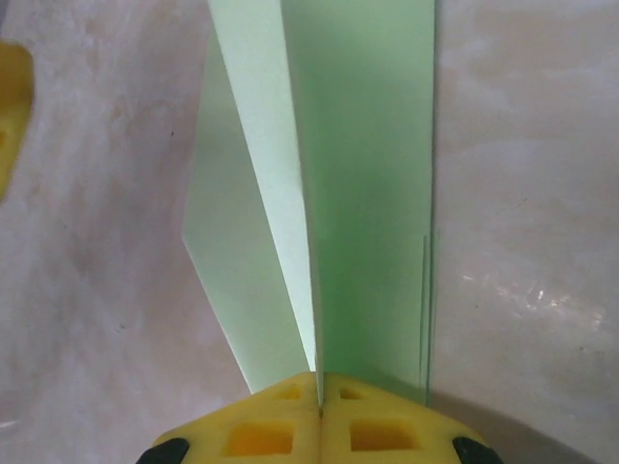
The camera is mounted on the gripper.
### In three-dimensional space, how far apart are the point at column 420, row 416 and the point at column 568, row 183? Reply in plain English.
Best guess: 5.0 cm.

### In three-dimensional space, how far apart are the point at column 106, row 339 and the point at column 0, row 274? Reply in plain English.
Best guess: 18.5 cm.

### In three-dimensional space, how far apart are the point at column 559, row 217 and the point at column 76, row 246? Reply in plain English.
Best guess: 22.2 cm.

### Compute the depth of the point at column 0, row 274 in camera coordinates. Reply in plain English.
That's 30.3 cm.

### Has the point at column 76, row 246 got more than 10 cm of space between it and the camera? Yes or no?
Yes.

